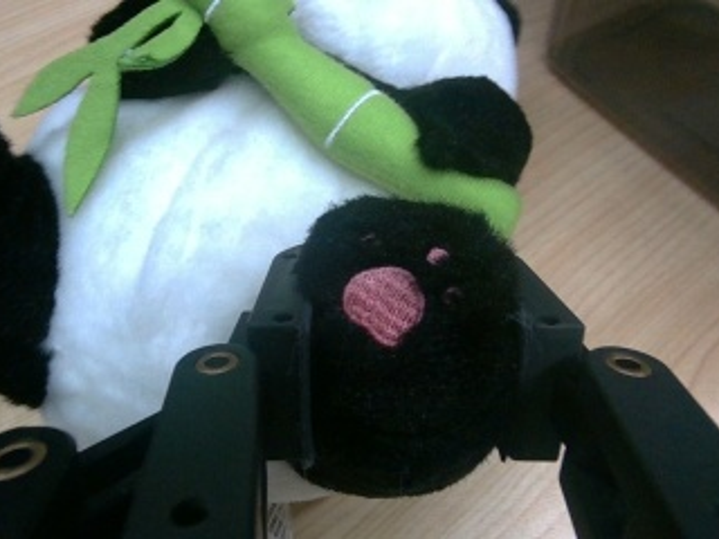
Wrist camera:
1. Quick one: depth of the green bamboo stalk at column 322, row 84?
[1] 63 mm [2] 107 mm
2
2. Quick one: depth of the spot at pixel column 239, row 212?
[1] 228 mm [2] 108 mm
2
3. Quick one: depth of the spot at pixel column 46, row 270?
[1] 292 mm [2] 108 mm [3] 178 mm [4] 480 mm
2
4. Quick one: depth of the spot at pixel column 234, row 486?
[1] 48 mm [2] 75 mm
1
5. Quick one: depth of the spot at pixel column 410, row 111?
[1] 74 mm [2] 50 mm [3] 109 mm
3
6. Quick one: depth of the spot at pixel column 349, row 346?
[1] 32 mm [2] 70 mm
2
